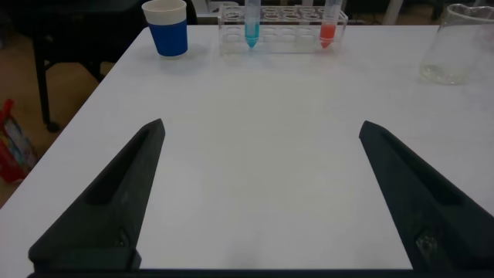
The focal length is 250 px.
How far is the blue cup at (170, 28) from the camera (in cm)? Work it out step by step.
Real size ≈ 6.4 cm
Opposite edges: (149, 28), (186, 28)
Size in the image = 186 - 149 = 37 px
Depth = focal length · real size / size in the image = 250 · 6.4 / 37 = 43.2 cm
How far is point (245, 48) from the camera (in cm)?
51.3
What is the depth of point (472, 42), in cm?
36.4
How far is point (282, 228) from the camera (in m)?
0.236
